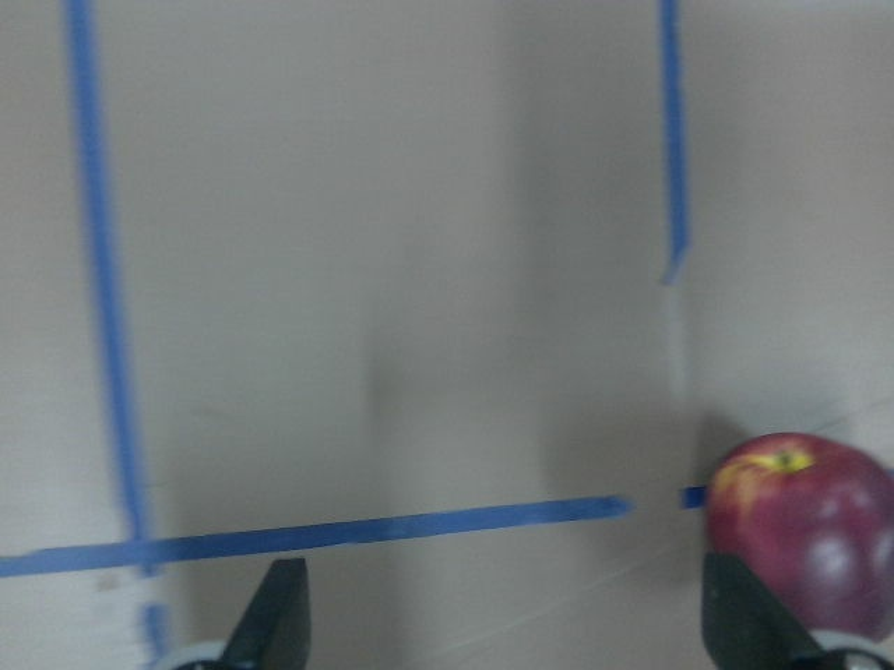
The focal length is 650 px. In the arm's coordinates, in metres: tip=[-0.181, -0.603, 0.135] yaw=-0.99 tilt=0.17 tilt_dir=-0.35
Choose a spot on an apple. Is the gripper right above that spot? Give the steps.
Apple: pixel (799, 505)
Where the gripper would land: (439, 459)
Offset right in the picture: about 0.148 m
Offset up in the picture: about -0.018 m
Picture right, in the arm's axes = (cos(yaw), sin(yaw)) = (cos(-0.99), sin(-0.99)) = (0.549, -0.836)
Picture up, in the arm's axes = (-sin(yaw), cos(yaw)) = (0.836, 0.549)
Move = offset right * picture right + offset up * picture up = 0.148 * (0.549, -0.836) + (-0.018) * (0.836, 0.549) = (0.066, -0.134) m
Target = tip + move = (-0.181, -0.603) + (0.066, -0.134) = (-0.115, -0.737) m
Distance to move = sqrt(0.066^2 + (-0.134)^2) = 0.149 m
Lined up (within 0.02 m)? 0.149 >= 0.02, so no
